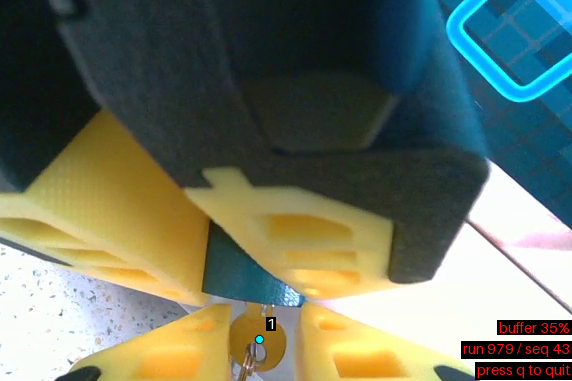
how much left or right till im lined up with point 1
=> left 0.001 meters
